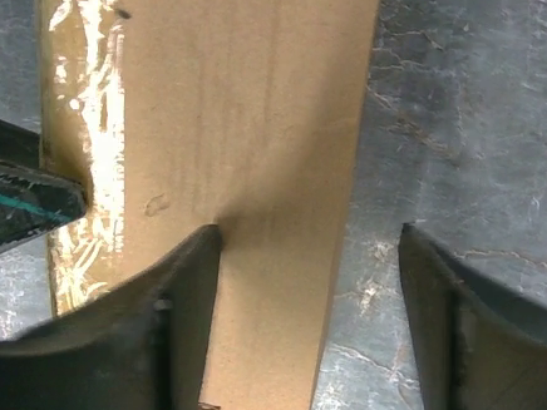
Distance to the spot at pixel <77, 295> exceeds distance to the spot at pixel <87, 68> by how much? Use a full sentence.
Relative to the spot at pixel <87, 68>, the spot at pixel <77, 295> is further back by 3.0 cm.
Would you say the spot at pixel <360, 379> sits under 30 cm away from the camera? (yes/no)
Yes
Compared with the spot at pixel <163, 352>, is the spot at pixel <190, 93> closer to the camera? (yes/no)
No
How much distance separates the camera from the spot at pixel <526, 405>? Use a full sentence.
From the viewpoint of this photo, the spot at pixel <526, 405> is 5.9 cm away.
